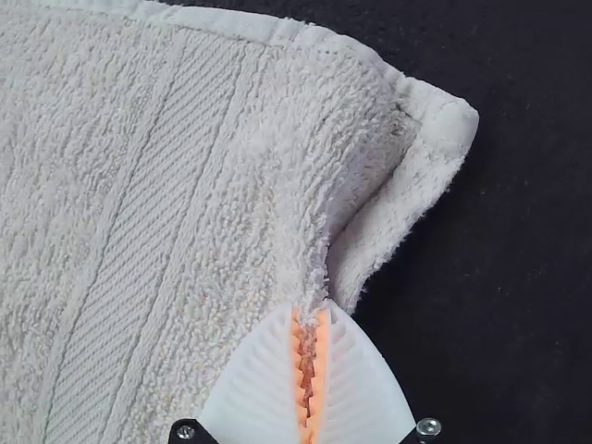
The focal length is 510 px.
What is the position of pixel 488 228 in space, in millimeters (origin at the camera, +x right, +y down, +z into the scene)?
(48, -1, 123)

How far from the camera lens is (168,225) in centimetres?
12.9

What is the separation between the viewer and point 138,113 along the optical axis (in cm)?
13.5

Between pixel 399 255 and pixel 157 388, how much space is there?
0.233ft

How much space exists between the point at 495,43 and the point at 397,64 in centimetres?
3.3

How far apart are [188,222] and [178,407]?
49mm

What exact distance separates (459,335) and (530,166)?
50 mm

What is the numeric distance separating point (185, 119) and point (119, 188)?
2.6 centimetres

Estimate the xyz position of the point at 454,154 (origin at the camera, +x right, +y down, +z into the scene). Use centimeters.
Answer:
(3.7, -2.0, 12.0)

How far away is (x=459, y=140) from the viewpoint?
120mm

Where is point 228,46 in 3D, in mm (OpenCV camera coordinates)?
(-21, -53, 136)

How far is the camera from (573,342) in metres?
0.115

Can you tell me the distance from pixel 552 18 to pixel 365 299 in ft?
0.360

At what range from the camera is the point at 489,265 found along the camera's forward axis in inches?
4.78

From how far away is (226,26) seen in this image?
0.137 m

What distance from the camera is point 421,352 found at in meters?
0.119

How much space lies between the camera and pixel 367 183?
0.125 m

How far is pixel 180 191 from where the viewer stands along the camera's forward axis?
0.427ft
